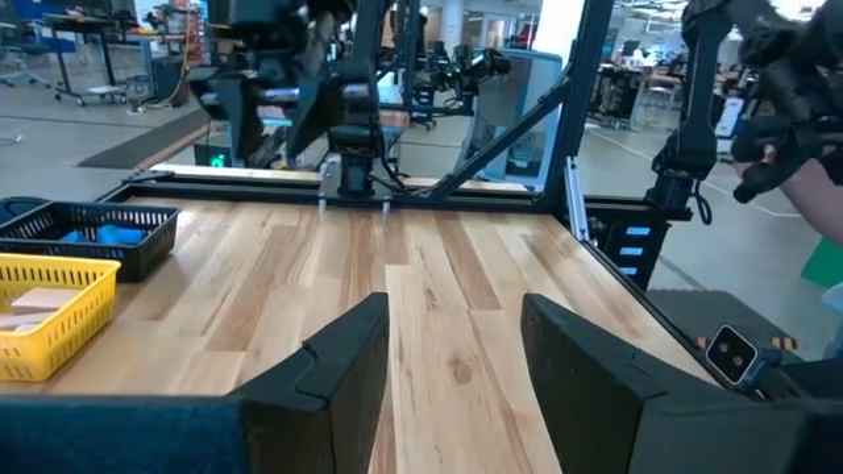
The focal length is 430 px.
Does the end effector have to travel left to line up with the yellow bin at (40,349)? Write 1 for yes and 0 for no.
1
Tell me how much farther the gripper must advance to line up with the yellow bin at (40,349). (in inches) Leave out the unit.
7.0
